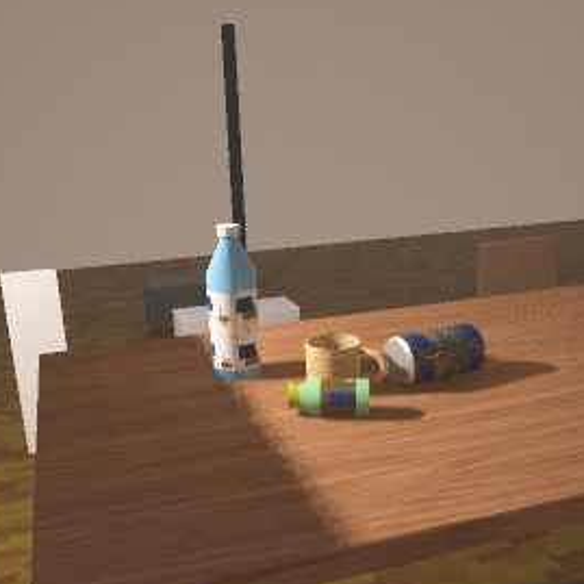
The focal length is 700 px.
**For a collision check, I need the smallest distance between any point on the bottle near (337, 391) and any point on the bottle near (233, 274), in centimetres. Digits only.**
11.5

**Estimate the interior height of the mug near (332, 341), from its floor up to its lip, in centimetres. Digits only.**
6.0

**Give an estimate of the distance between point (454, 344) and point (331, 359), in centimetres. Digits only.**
16.4

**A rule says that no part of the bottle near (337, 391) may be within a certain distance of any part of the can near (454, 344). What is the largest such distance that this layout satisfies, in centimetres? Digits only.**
6.5

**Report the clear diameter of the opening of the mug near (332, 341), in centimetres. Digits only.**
6.6

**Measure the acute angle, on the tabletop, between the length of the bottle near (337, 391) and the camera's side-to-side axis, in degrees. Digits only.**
6

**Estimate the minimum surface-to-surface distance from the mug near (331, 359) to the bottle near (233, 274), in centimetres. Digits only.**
7.7

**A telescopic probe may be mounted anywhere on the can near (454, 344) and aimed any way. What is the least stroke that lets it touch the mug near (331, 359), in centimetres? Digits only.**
2.1

